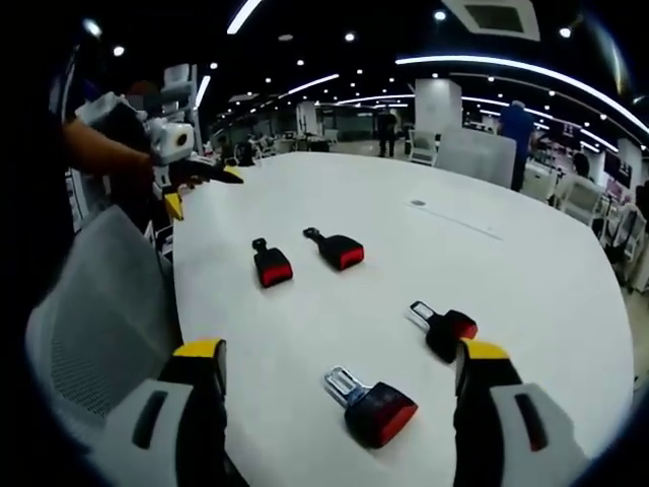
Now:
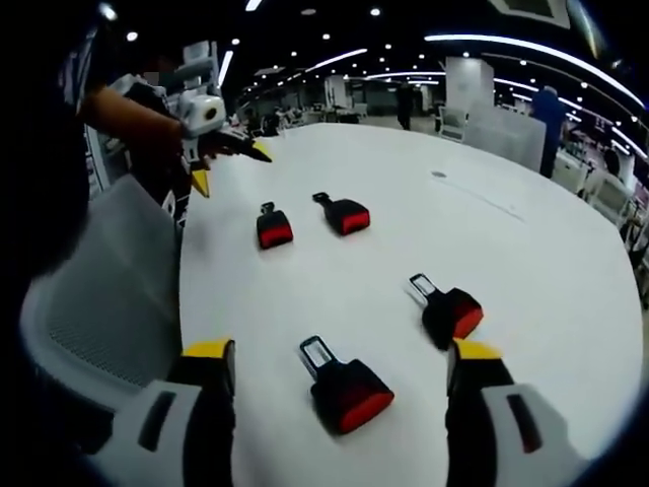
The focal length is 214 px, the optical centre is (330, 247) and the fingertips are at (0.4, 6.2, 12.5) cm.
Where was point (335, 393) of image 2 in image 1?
[367, 414]
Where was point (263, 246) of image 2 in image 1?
[264, 284]
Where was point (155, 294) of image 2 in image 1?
[150, 333]
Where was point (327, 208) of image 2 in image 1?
[320, 244]
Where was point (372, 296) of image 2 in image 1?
[378, 326]
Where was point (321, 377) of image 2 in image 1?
[351, 403]
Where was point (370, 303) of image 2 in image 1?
[377, 332]
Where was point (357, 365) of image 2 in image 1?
[382, 387]
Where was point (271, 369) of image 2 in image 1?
[299, 402]
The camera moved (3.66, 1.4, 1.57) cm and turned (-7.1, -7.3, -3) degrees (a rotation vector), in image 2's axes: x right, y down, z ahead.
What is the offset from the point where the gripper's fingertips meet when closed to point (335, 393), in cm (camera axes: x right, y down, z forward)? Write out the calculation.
Match in image 1: (367, 414)
Lens distortion: too large to triangulate
Depth ≈ 11.7 cm
Right of the camera ≈ 0.3 cm
Down from the camera ≈ 9.6 cm
Offset = (right, down, depth) - fingertips = (0.3, 9.6, 11.7) - (0.4, 6.2, 12.5) = (-0.1, 3.4, -0.8) cm
Is that point where the fingertips would close? no
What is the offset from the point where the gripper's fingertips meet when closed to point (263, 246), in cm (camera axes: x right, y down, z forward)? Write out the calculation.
Match in image 1: (264, 284)
Lens distortion: small
Without the rotation = (264, 284) rotated by (7.1, 7.3, 3) degrees = (292, 254)
Parallax in x = 292 - 263 = 29 px
Pixels from centre = 292 - 330 = -38 px
Depth = (focal length · move right - pixels from centre · move ahead) / parallax = (214 · 3.66 - (-38) · 1.57) / 29 = (783.24 - (-59.66)) / 29 = 842.9 / 29 = 29.1 cm
Right of the camera ≈ -9.5 cm
Down from the camera ≈ -0.2 cm
Offset = (right, down, depth) - fingertips = (-9.5, -0.2, 29.1) - (0.4, 6.2, 12.5) = (-9.9, -6.4, 16.6) cm
Is that point where the fingertips would close? no
